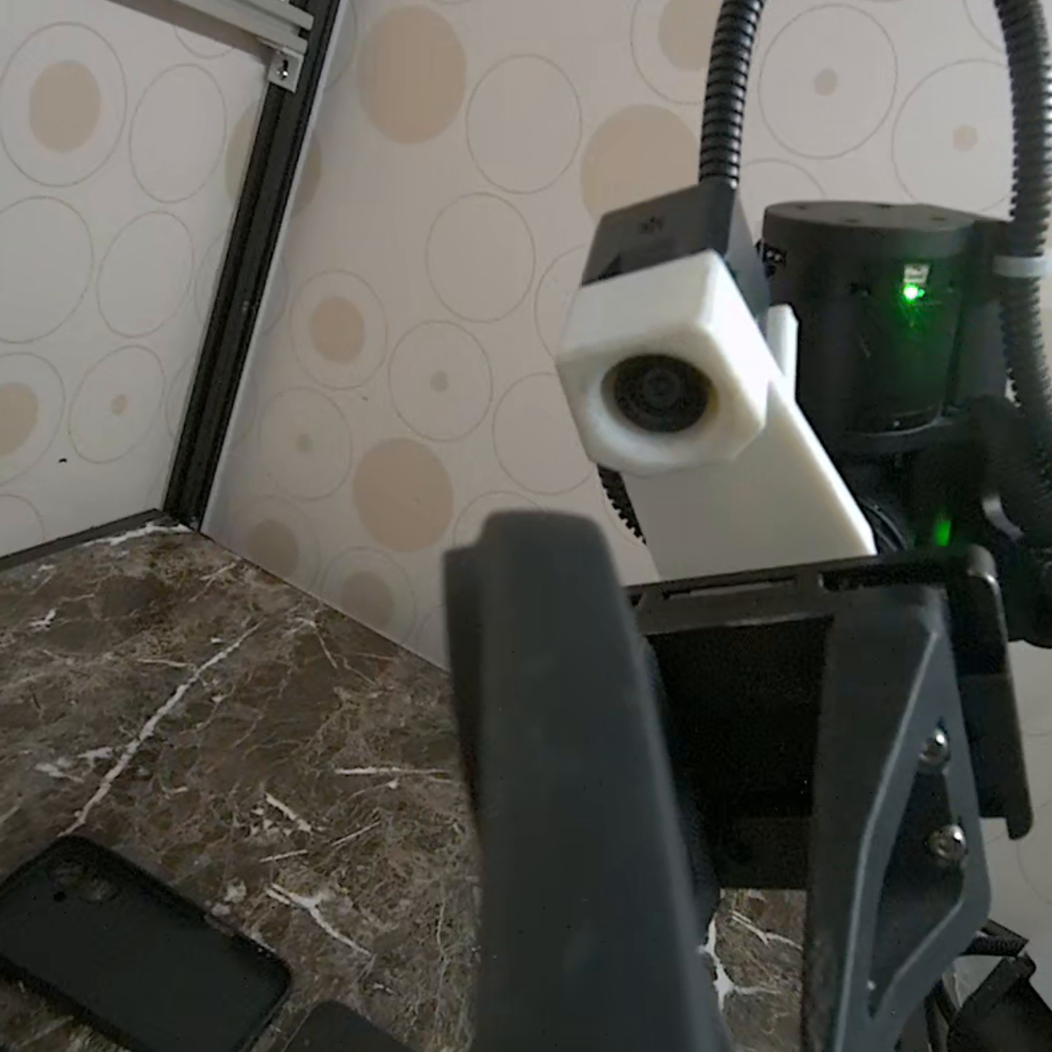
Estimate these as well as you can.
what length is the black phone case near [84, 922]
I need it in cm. 15 cm
